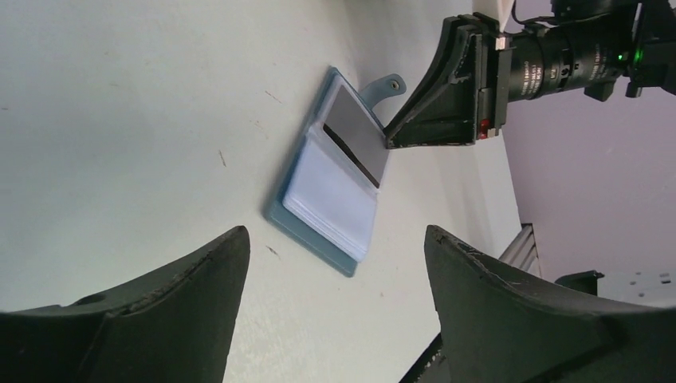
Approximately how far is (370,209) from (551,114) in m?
0.578

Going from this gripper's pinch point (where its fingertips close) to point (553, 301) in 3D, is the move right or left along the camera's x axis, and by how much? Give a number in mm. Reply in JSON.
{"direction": "right", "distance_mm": 45}

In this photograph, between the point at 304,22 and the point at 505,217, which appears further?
the point at 505,217

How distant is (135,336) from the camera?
0.066m

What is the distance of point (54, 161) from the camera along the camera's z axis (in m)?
0.155

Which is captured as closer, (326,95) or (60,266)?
(60,266)

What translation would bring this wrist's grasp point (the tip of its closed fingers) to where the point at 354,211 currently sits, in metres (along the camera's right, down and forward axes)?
(0.014, -0.002, 0.138)

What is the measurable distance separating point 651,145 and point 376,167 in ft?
1.957

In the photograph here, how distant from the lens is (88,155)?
0.542ft

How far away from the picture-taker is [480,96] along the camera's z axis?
0.289 meters

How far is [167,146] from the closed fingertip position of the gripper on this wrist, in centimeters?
11.5

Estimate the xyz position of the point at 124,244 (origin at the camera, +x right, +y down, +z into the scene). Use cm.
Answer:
(-10.9, 2.6, 17.2)

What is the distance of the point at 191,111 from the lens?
20.8 cm

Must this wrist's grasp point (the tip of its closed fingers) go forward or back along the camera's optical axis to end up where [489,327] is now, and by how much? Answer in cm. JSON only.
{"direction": "back", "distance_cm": 6.4}

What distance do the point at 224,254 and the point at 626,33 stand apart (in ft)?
1.135

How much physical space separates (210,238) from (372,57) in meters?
0.262

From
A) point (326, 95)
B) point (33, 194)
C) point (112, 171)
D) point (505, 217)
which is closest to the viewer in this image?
point (33, 194)

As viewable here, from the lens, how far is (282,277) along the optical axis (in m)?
0.242

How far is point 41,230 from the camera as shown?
148mm

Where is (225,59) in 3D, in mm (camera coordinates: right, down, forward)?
(-77, -90, 230)

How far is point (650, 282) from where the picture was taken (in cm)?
38.3

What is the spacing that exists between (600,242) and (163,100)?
2.673ft

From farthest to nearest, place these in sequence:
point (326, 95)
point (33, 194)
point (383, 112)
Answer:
point (383, 112) → point (326, 95) → point (33, 194)

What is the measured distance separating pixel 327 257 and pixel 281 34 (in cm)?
18.1

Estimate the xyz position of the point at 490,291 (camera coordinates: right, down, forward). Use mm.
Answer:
(37, 24, 84)

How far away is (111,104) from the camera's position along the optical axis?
0.176 metres
